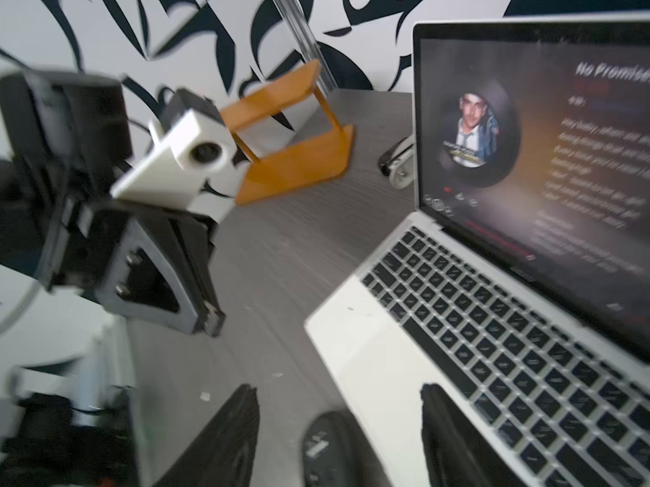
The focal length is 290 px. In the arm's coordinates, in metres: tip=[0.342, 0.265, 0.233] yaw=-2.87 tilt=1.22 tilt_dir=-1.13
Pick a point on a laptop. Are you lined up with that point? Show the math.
Laptop: pixel (565, 287)
Going straight down, the gripper lands at: (449, 460)
Gap right in the image ≈ 0.127 m
Gap up in the image ≈ 0.106 m
Image right, in the arm's axes = (cos(yaw), sin(yaw)) = (cos(-2.87), sin(-2.87)) = (-0.963, -0.268)
Image up, in the arm's axes = (-sin(yaw), cos(yaw)) = (0.268, -0.963)
Move = gap right × image right + gap up × image up = 0.127 × (-0.963, -0.268) + 0.106 × (0.268, -0.963) = (-0.094, -0.136) m
Target = tip + move = (0.342, 0.265) + (-0.094, -0.136) = (0.248, 0.129) m
Length of the move = √((-0.094)² + (-0.136)²) = 0.165 m
Lined up (within 0.02 m)? 0.165 ≥ 0.02, so no
